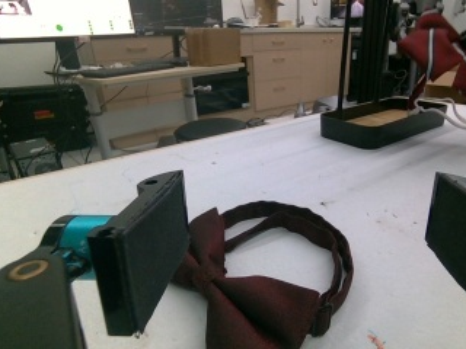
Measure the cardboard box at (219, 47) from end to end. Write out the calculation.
Actual span ≈ 26.5 cm
Endpoints: (188, 47), (239, 47)
Span in the image = 239 - 188 = 51 px
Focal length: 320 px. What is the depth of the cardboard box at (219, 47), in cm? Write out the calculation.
Distance from the camera = focal length * actual span / span in the image = 320 * 26.5 / 51 = 166.3 cm
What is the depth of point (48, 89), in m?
2.147
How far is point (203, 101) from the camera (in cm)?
274.4
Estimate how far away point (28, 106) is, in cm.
213.6
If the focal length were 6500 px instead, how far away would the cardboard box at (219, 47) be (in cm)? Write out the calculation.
Distance from the camera = focal length * actual span / span in the image = 6500 * 26.5 / 51 = 3377.5 cm
